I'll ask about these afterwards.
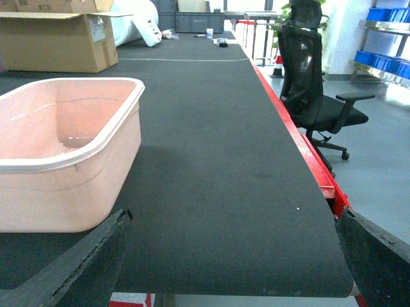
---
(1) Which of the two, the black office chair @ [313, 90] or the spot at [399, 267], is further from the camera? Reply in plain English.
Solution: Comparing how far the black office chair @ [313, 90] and the spot at [399, 267] are from the camera, the farther is the black office chair @ [313, 90].
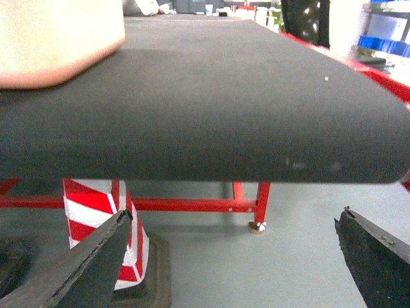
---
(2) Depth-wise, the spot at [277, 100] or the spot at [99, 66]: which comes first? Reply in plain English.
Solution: The nearer to the camera, of the spot at [277, 100] and the spot at [99, 66], is the spot at [277, 100].
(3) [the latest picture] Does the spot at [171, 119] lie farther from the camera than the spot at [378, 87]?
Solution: no
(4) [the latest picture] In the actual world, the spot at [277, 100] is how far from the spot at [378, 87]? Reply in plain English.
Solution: Going straight from the spot at [277, 100] to the spot at [378, 87] covers 5.5 in.
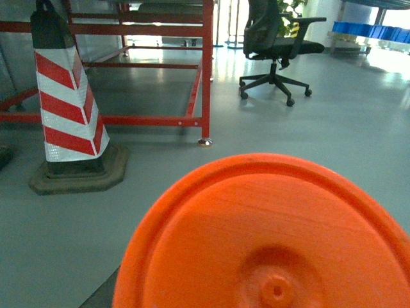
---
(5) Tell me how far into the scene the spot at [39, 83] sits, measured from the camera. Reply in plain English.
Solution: The camera sees the spot at [39, 83] at a depth of 36.0 in.
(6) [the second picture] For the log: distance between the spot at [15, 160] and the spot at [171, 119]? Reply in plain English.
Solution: The actual distance between the spot at [15, 160] and the spot at [171, 119] is close to 6.6 in.
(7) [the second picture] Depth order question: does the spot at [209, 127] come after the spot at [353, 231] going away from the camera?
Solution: yes
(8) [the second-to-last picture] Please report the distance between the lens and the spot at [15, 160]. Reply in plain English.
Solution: The distance from the camera to the spot at [15, 160] is 10.2 in.
